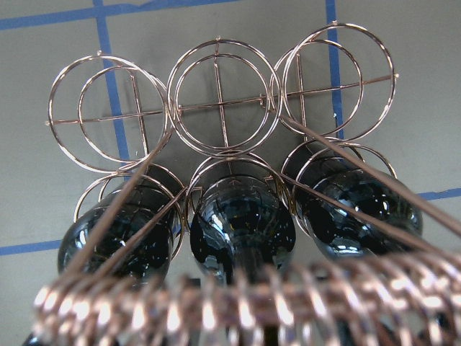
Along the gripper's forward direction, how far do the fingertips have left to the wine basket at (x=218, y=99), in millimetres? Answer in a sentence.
In the pointing direction, the distance still to close between the jaws and the wine basket at (x=218, y=99) is 208 mm.
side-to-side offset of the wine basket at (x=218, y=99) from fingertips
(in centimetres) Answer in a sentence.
The left-right offset of the wine basket at (x=218, y=99) with respect to the end effector is 2.7 cm left.
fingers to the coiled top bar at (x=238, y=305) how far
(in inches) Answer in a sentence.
The straight-line distance between the gripper tips and the coiled top bar at (x=238, y=305) is 1.6 in.
